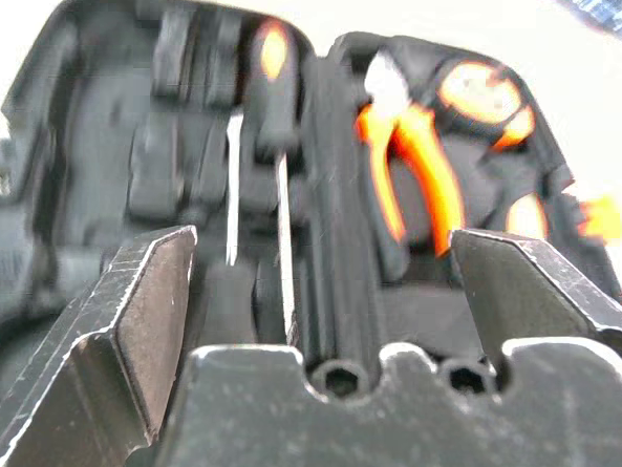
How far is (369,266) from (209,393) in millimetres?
129

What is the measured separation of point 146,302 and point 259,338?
0.310ft

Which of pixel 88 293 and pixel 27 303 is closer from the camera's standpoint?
pixel 88 293

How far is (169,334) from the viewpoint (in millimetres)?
80

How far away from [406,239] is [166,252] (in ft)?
0.443

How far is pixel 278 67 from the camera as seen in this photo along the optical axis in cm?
21.6

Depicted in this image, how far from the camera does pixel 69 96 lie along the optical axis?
0.192m

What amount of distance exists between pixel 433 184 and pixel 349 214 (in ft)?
0.174

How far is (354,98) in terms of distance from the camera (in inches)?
8.93

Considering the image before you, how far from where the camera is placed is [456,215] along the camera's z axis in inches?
7.90

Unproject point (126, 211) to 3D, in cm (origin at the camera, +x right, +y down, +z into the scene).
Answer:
(-7.8, -1.0, 17.3)

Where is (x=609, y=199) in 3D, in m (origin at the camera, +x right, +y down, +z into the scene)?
(0.172, -0.019, 0.245)

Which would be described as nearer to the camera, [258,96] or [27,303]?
[27,303]

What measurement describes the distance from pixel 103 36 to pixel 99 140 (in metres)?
0.064

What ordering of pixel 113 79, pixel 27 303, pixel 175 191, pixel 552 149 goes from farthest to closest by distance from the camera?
pixel 552 149, pixel 113 79, pixel 175 191, pixel 27 303

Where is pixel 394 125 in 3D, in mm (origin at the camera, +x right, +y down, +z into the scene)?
(45, -58, 224)

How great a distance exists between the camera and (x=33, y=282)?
143 mm

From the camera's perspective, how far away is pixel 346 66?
23.5 cm

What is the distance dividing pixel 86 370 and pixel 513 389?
0.188ft

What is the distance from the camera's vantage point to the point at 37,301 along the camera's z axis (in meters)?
0.142

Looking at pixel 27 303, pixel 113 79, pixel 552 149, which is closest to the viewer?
pixel 27 303

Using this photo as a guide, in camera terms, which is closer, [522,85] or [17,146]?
[17,146]

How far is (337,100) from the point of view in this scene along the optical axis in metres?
0.218
